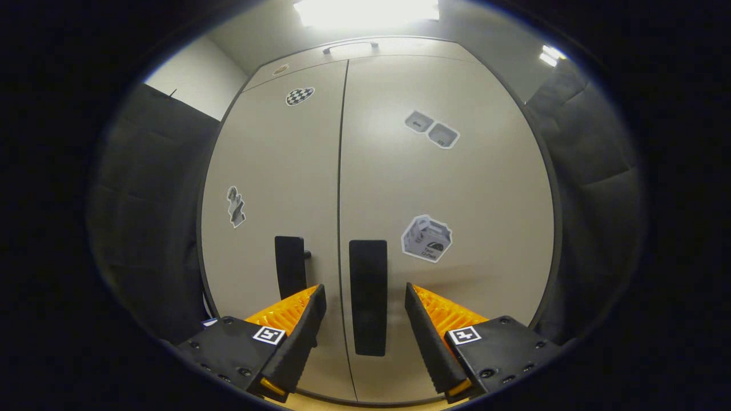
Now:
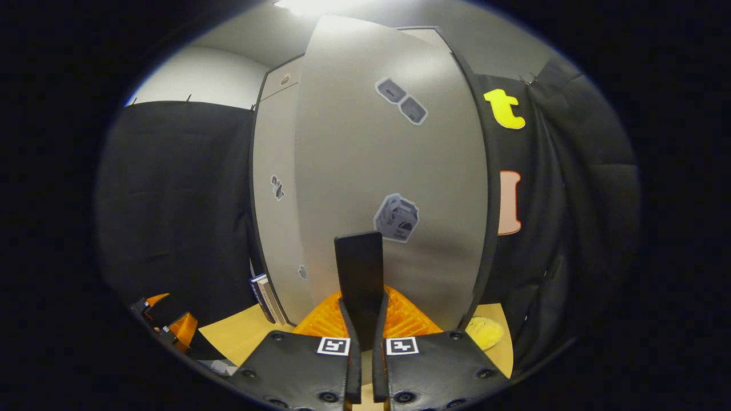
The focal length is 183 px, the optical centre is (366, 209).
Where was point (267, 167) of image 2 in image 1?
[225, 174]
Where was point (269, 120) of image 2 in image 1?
[244, 112]
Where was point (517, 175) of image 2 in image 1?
hidden
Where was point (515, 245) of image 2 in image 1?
hidden
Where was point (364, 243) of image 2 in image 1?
moved
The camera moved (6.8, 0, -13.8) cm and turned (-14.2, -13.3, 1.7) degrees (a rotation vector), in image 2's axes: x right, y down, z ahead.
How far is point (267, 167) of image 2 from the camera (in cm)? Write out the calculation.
Match in image 1: (225, 174)
Lens distortion: too large to triangulate
Depth by eye: about 38.2 cm
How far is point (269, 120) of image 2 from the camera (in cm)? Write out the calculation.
Match in image 1: (244, 112)
Lens distortion: too large to triangulate
Depth by eye: about 37.0 cm
